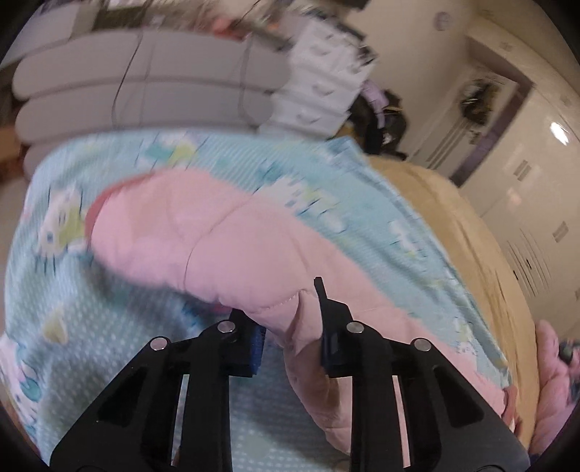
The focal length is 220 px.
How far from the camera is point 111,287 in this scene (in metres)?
0.123

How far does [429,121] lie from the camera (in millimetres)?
2376

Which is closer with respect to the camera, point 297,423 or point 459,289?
point 297,423

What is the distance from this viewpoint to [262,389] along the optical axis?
133 millimetres

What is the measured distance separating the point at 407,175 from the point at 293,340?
714 mm

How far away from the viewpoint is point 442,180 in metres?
0.994

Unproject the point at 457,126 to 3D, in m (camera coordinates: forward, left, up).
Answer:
(1.992, -2.107, 1.318)

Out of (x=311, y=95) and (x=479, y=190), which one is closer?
(x=311, y=95)

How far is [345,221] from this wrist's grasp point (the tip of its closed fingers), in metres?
0.193

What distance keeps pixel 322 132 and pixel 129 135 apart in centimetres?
122.0

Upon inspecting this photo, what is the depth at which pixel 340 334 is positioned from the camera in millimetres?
77

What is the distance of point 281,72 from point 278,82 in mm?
53

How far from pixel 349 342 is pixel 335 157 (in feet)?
1.379

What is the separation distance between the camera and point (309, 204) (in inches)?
11.40

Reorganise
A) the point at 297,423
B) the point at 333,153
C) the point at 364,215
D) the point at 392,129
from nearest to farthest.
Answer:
1. the point at 297,423
2. the point at 364,215
3. the point at 333,153
4. the point at 392,129

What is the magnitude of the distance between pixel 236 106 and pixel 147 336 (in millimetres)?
913

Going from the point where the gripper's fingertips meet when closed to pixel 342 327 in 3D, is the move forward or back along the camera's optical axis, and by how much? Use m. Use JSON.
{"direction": "back", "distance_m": 0.050}

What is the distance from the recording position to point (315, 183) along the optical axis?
33.1cm

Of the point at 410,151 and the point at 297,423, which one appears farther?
the point at 410,151

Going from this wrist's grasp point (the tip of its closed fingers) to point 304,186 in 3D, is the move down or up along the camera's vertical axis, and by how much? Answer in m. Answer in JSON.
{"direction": "up", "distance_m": 0.099}

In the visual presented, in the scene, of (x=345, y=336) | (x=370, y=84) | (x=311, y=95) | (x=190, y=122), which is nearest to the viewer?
(x=345, y=336)

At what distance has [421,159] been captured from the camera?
258.1 centimetres

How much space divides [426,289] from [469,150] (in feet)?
8.509

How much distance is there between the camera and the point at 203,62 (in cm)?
58.3

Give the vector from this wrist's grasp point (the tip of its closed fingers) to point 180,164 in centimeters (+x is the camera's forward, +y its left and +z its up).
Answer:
(11.0, 13.3, 11.6)

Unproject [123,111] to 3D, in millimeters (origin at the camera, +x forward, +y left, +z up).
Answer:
(543, 592, 425)

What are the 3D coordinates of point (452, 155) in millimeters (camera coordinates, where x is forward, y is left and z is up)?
(2078, -1990, 929)
